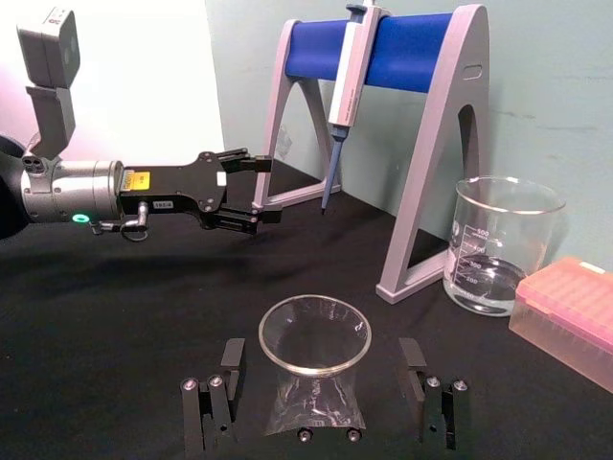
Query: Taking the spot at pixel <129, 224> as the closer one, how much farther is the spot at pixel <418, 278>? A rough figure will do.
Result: 77 millimeters
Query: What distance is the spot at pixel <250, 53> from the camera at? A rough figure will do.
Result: 828 millimeters
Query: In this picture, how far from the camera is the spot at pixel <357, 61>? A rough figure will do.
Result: 386 millimeters
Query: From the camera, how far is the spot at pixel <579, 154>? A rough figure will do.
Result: 350 millimeters
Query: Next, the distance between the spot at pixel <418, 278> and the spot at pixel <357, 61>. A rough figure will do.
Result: 236 millimeters
